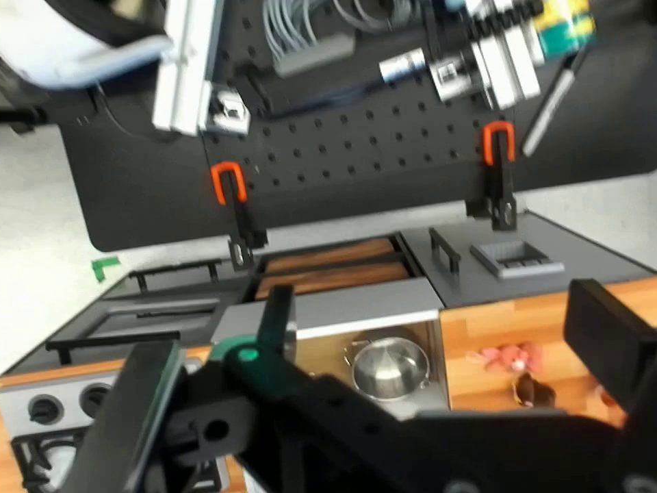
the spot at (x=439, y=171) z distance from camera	51.0 centimetres
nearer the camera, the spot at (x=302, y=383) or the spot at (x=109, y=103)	the spot at (x=302, y=383)
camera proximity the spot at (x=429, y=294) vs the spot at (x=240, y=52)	the spot at (x=240, y=52)
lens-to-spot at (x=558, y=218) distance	131.6 centimetres
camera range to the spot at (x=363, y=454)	7.7 centimetres
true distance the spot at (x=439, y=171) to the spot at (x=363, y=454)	46.0 centimetres
